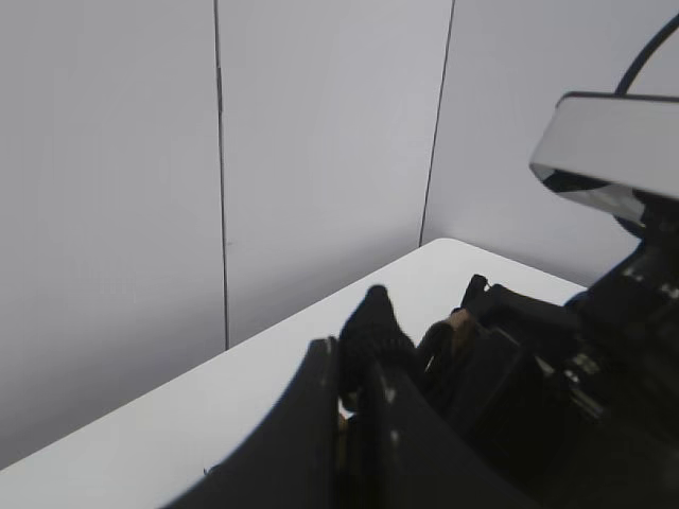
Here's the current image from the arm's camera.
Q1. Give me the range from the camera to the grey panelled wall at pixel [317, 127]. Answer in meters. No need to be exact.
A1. 0.72m

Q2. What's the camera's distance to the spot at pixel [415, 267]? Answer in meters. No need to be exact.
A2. 0.82m

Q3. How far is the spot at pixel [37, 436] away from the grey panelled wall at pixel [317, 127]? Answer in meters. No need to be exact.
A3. 0.49m

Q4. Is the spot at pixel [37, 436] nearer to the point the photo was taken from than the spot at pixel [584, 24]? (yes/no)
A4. Yes

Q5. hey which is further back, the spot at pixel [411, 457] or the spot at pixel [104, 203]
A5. The spot at pixel [104, 203]

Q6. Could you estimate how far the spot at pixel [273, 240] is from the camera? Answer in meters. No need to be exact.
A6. 0.72m

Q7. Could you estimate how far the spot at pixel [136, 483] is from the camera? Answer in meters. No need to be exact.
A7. 0.40m

